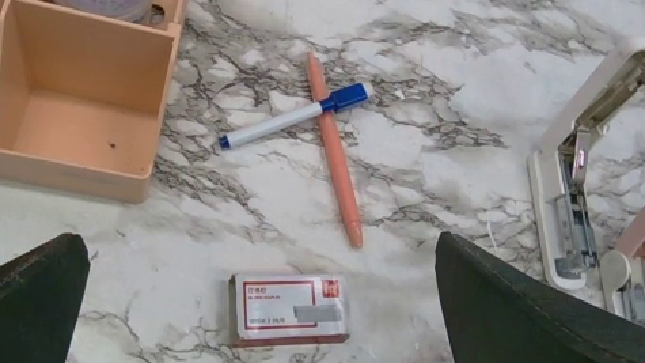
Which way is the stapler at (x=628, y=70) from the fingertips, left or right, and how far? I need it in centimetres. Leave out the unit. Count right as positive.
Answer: +22.2
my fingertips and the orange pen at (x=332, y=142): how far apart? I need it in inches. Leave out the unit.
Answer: 9.9
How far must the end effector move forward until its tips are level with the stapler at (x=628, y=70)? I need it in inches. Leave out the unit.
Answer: 7.9
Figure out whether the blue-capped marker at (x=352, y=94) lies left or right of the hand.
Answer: right
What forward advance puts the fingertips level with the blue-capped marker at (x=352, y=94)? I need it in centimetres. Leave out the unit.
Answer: 21.2
